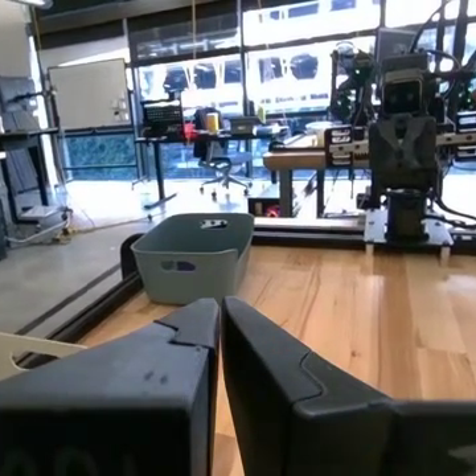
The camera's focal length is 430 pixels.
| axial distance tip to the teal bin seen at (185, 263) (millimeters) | 393 |
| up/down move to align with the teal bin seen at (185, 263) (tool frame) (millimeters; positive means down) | 150 |
